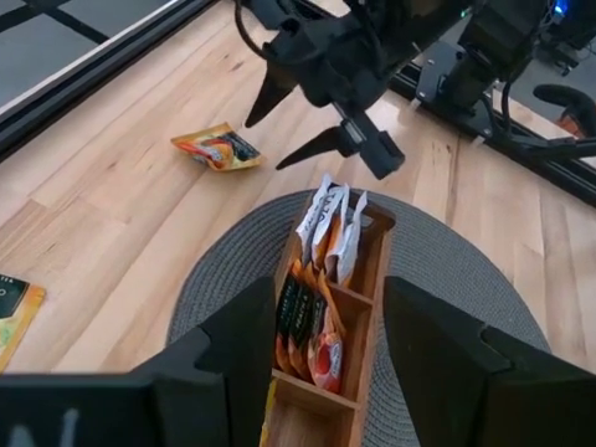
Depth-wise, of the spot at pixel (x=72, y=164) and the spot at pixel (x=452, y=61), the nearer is the spot at pixel (x=72, y=164).
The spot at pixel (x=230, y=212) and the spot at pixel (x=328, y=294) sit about 5 inches from each other.
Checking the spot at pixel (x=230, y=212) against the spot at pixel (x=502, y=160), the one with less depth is the spot at pixel (x=230, y=212).
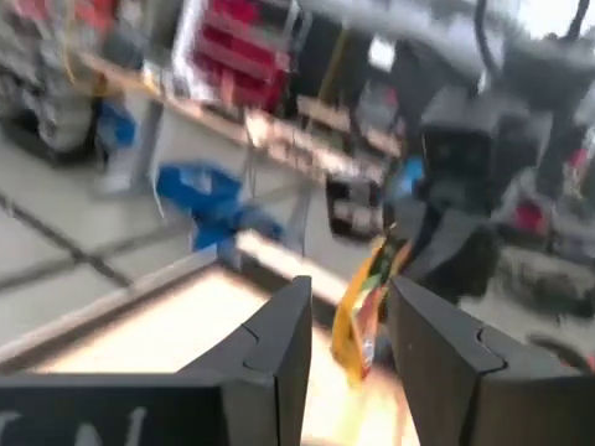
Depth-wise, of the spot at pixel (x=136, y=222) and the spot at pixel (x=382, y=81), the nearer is the spot at pixel (x=136, y=222).
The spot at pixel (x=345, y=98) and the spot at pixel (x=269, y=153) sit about 115 inches from each other.
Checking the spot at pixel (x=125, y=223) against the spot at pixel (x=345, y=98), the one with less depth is the spot at pixel (x=125, y=223).
